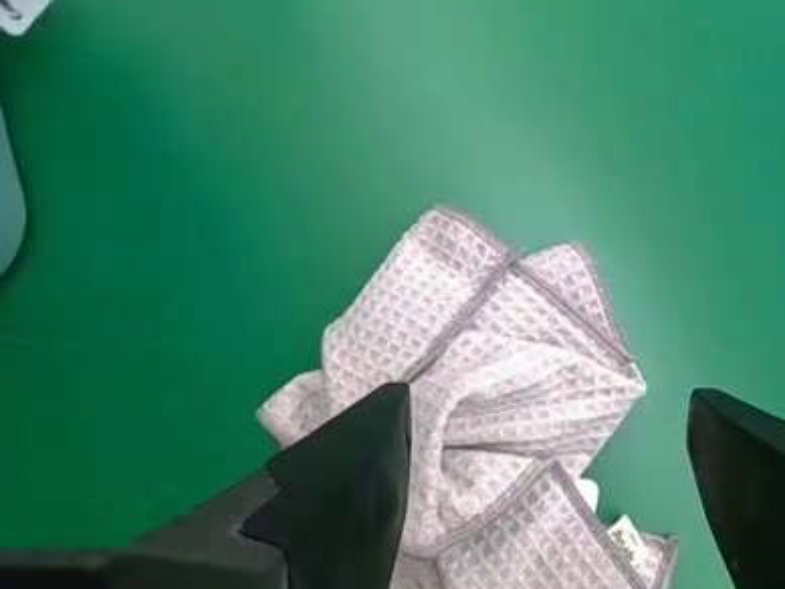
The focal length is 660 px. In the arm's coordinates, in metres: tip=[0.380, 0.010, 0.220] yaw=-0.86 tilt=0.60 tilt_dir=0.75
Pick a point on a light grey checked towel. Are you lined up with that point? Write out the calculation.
Light grey checked towel: at (481, 325)
Spot straight below the gripper: (529, 441)
Error right in the picture ≈ -0.022 m
Error up in the picture ≈ 0.052 m
Picture right, in the arm's axes = (cos(yaw), sin(yaw)) = (cos(-0.86), sin(-0.86)) = (0.652, -0.758)
Picture up, in the arm's axes = (-sin(yaw), cos(yaw)) = (0.758, 0.652)
Move = error right · picture right + error up · picture up = -0.022 · (0.652, -0.758) + 0.052 · (0.758, 0.652) = (0.025, 0.051) m
Goal = tip + move = (0.380, 0.010) + (0.025, 0.051) = (0.405, 0.061) m
Distance to move = √(0.025² + 0.051²) = 0.057 m
Lined up (within 0.02 m)? 0.057 ≥ 0.02, so no
